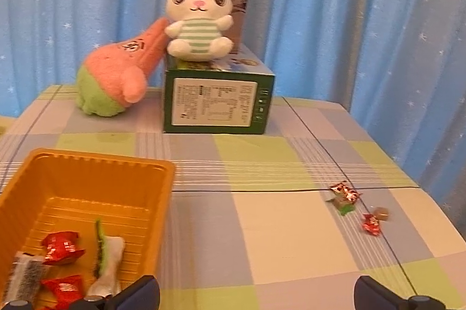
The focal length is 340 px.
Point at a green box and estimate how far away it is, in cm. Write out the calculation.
Position in the image: (224, 94)
Opposite edges: (164, 88), (273, 90)
Apparent size = √((273 − 164)² + (90 − 88)²) = 109 px
Actual size ≈ 20.2 cm
Distance = focal length × actual size / apparent size = 340 × 20.2 / 109 = 63.0 cm
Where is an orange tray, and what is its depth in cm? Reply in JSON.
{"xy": [59, 189], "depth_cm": 42.6}
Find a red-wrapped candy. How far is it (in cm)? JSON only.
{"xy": [61, 249], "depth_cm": 32.7}
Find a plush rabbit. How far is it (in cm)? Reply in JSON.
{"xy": [198, 8], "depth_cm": 53.6}
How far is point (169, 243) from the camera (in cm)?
41.6
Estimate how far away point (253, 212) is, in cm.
49.4
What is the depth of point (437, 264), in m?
0.467
